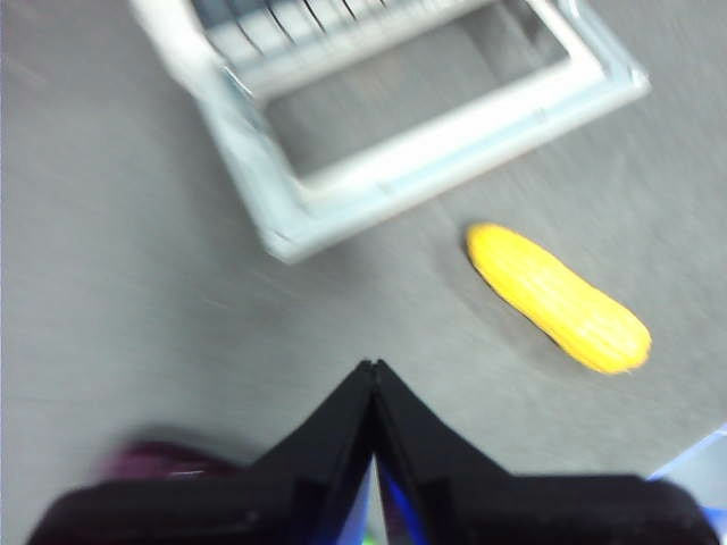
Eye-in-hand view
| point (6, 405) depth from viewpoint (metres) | 0.34 |
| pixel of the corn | (557, 298) |
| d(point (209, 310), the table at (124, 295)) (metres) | 0.06 |
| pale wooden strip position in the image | No pale wooden strip in this image |
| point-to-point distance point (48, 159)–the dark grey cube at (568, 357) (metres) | Not in view |
